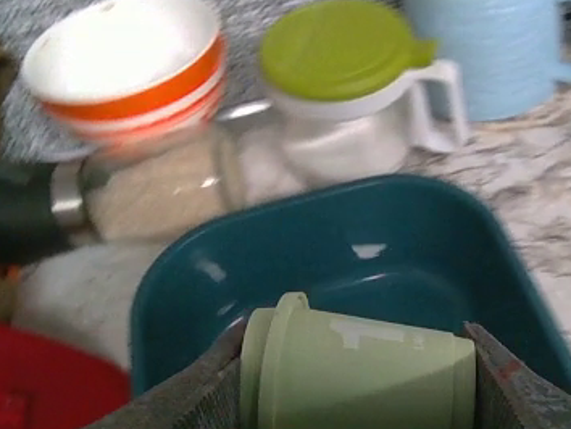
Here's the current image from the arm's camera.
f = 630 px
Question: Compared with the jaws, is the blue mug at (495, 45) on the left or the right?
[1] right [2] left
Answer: [1]

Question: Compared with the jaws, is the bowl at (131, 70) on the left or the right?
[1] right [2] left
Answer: [2]

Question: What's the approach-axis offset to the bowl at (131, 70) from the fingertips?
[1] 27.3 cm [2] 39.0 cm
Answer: [1]

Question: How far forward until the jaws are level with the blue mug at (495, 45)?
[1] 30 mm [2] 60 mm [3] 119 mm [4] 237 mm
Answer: [4]

